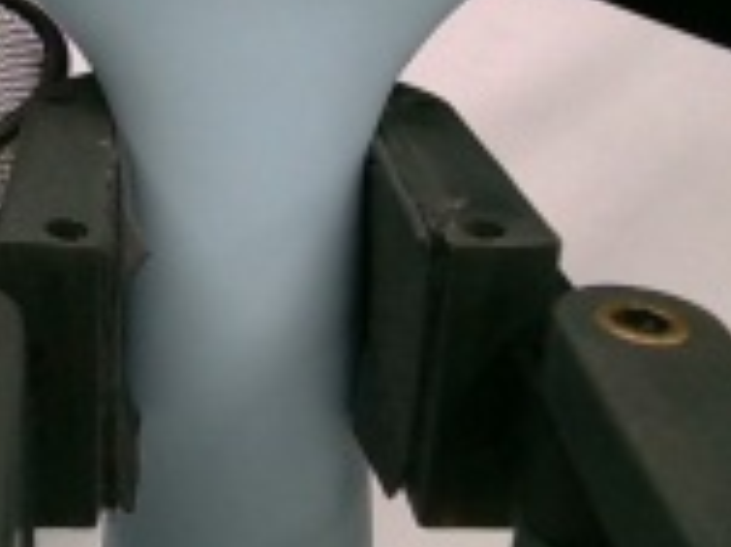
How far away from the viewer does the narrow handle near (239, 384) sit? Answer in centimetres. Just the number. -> 9.3
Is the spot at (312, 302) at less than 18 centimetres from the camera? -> Yes.
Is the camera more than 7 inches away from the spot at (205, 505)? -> No.
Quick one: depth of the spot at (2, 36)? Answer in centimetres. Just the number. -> 25.2
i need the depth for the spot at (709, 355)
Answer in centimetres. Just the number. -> 7.6
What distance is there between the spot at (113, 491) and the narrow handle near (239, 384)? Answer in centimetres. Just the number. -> 1.5
